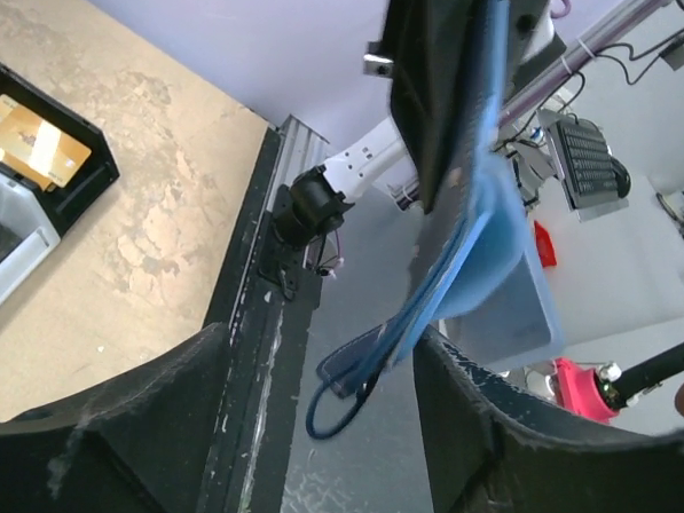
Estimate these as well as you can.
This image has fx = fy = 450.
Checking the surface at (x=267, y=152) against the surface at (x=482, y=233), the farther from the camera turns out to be the surface at (x=267, y=152).
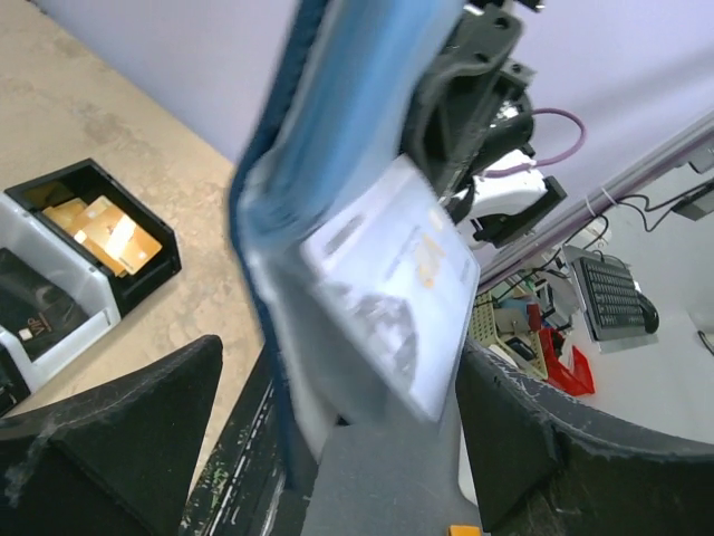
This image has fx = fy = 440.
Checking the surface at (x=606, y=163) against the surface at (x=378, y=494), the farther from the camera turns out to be the surface at (x=606, y=163).
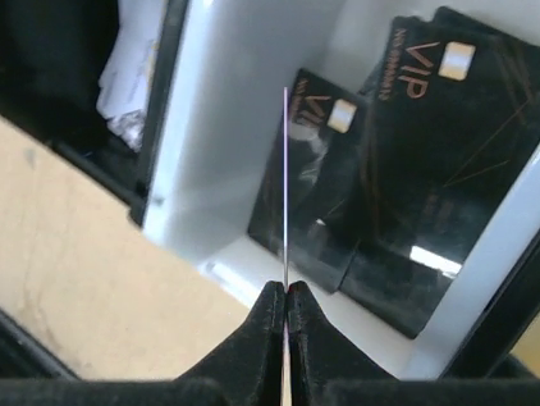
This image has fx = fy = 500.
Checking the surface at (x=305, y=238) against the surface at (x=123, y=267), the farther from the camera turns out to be the surface at (x=123, y=267).
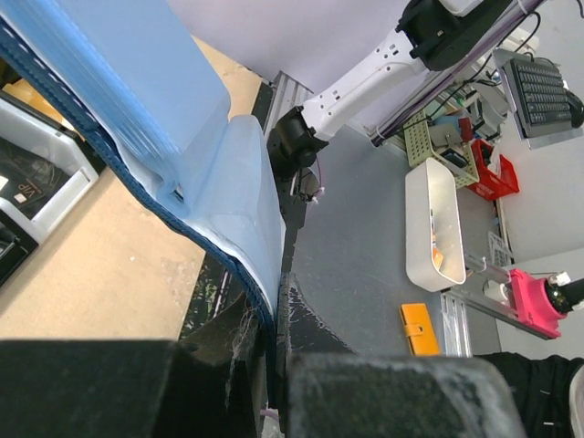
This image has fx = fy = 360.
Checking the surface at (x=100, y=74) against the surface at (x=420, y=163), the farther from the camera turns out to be the surface at (x=420, y=163).
